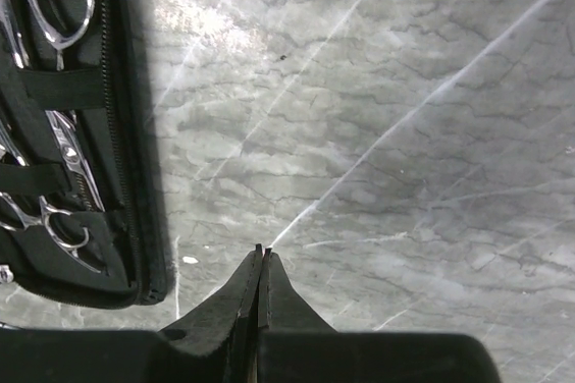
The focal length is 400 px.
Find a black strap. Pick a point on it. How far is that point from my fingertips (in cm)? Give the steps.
Where the fingertips would meet: at (263, 260), depth ≈ 14.9 cm
Black strap: at (67, 90), depth ≈ 15.0 cm
Forward = object depth − fingertip depth = 15.0 − 14.9 = 0.1 cm
Right of the fingertips ≈ -7.4 cm
Down from the fingertips ≈ -6.4 cm
Straight-line distance = √(forward² + right² + down²) = √(0.1² + (-7.4)² + (-6.4)²) = 9.8 cm
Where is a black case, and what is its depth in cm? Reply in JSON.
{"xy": [97, 83], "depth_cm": 14.6}
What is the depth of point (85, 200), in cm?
18.5
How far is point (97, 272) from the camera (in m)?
0.217
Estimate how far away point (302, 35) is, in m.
0.132
